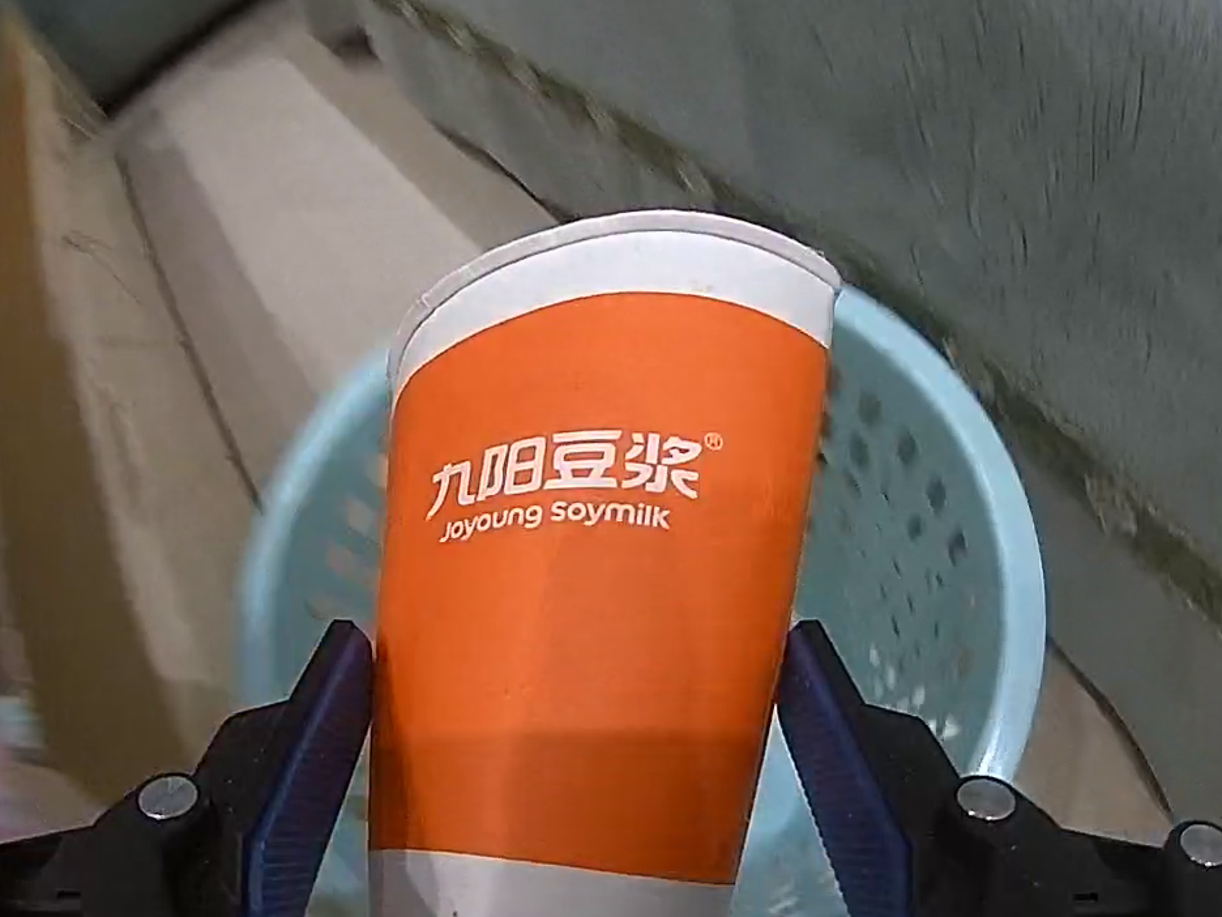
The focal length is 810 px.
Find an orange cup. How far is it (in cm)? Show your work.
Location: (609, 395)
Edges: (382, 549), (790, 606)
Size in pixels = √((790 − 382)² + (606 − 549)²) = 412 px
Actual size ≈ 6.4 cm
Distance = focal length × actual size ÷ size in pixels = 810 × 6.4 ÷ 412 = 12.6 cm
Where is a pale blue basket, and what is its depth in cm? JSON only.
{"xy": [921, 561], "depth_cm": 28.8}
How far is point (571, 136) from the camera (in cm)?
48.9
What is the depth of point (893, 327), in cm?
26.2
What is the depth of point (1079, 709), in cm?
38.1
